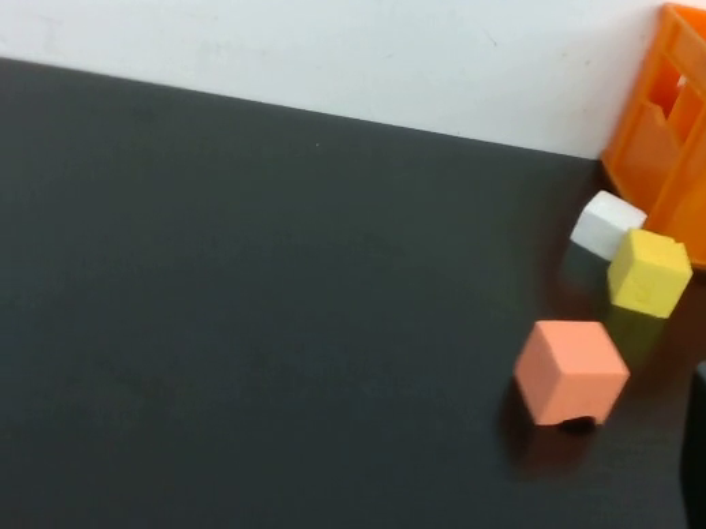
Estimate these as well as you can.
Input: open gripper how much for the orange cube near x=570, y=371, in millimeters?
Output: 59 millimeters
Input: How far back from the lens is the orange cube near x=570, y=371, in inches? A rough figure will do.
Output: 15 inches
